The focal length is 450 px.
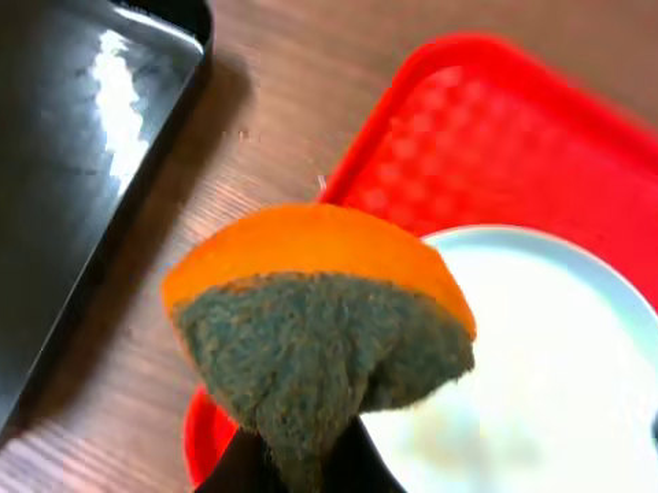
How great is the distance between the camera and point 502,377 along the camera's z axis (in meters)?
0.26

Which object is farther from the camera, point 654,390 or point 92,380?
point 654,390

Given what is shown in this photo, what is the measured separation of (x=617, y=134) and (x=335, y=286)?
0.913ft

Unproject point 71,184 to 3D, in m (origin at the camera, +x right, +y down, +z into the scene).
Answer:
(-0.146, -0.036, 0.245)

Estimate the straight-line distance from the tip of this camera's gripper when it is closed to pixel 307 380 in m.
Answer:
0.03

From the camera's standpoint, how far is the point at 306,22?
0.28 meters

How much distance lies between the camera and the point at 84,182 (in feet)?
0.81

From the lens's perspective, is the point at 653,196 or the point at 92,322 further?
the point at 653,196

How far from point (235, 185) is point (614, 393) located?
0.822ft

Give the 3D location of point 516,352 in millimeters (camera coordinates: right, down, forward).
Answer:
(107, 61, 261)

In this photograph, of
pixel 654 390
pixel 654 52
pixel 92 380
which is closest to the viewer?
pixel 92 380

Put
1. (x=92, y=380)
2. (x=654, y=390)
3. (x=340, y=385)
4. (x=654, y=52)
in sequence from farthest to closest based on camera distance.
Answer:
1. (x=654, y=52)
2. (x=654, y=390)
3. (x=92, y=380)
4. (x=340, y=385)

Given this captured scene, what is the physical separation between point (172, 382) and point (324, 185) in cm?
14.1

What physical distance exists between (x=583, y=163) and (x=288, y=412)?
280 mm

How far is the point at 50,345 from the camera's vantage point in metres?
0.20

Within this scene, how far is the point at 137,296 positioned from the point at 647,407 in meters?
0.30

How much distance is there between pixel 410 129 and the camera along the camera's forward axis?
272 millimetres

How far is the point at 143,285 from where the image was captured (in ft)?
0.80

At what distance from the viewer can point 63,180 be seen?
0.24m

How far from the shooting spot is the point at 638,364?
265 mm

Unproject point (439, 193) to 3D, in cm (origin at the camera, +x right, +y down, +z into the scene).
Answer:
(6.5, -3.1, 26.9)

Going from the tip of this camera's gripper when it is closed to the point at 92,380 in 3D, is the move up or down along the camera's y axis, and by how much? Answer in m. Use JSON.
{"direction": "down", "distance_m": 0.039}

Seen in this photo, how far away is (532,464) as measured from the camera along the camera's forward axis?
0.836 ft

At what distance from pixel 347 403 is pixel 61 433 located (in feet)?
0.76

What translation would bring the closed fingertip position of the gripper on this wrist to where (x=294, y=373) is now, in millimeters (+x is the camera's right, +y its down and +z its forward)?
(1, -14, -26)

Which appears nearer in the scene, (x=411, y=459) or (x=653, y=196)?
(x=411, y=459)

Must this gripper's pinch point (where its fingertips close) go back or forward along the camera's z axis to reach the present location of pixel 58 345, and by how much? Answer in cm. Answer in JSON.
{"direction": "forward", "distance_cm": 12.3}
